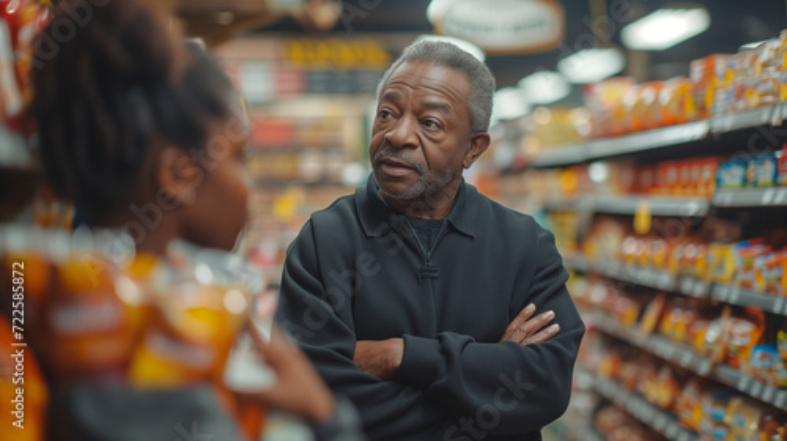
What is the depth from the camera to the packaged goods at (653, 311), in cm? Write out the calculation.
Opposite edges: (662, 292), (642, 333)
True size across the view ≈ 26.6 cm
Size in the image = √((662 − 642)² + (333 − 292)²) = 46 px
Focal length ≈ 720 px
Distance from the camera = focal length × true size ÷ size in the image = 720 × 26.6 ÷ 46 = 416.3 cm
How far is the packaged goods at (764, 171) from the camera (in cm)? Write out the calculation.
Opposite edges: (762, 152), (762, 187)
True size across the view ≈ 14.2 cm
Size in the image = 187 − 152 = 35 px
Distance from the camera = focal length × true size ÷ size in the image = 720 × 14.2 ÷ 35 = 292.1 cm
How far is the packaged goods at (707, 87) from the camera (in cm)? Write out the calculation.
Opposite edges: (713, 54), (699, 118)
True size across the view ≈ 32.0 cm
Size in the image = √((713 − 699)² + (118 − 54)²) = 66 px
Distance from the camera = focal length × true size ÷ size in the image = 720 × 32.0 ÷ 66 = 349.1 cm
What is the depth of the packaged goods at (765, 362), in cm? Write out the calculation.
Opposite edges: (769, 343), (770, 384)
True size across the view ≈ 16.2 cm
Size in the image = √((770 − 769)² + (384 − 343)²) = 41 px
Distance from the camera = focal length × true size ÷ size in the image = 720 × 16.2 ÷ 41 = 284.5 cm
